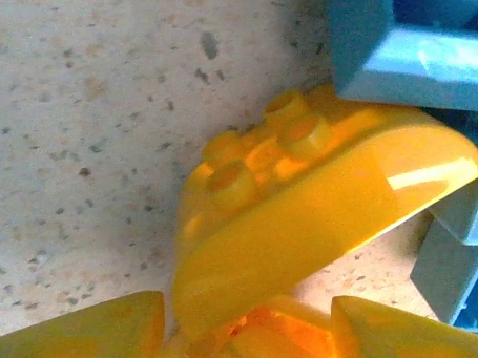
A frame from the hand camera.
Next: overall length of the yellow lego located at (287, 195). Round it.
Approximately 5 cm
Find the depth of the yellow lego located at (287, 195). Round it.
Approximately 7 cm
